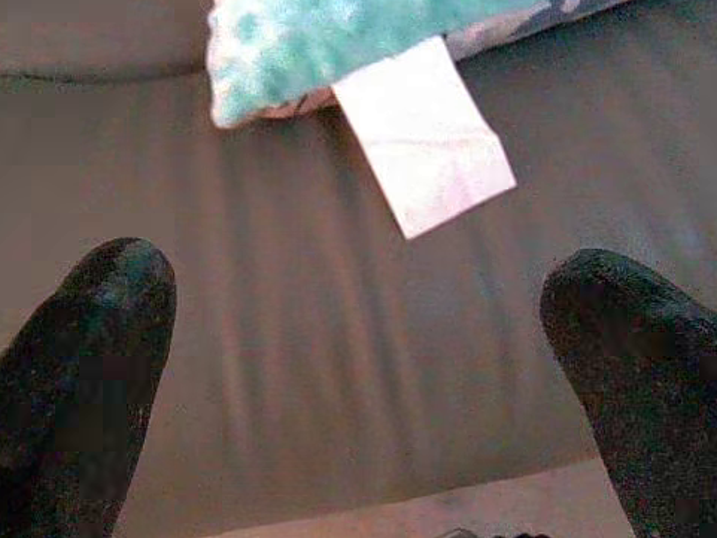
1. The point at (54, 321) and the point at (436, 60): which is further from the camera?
the point at (436, 60)
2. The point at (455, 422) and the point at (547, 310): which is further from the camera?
the point at (455, 422)
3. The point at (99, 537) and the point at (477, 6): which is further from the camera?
the point at (477, 6)
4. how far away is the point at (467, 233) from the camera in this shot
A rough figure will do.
23 cm
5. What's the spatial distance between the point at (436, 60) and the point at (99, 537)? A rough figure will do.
20 cm
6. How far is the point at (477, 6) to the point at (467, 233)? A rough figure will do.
8 cm
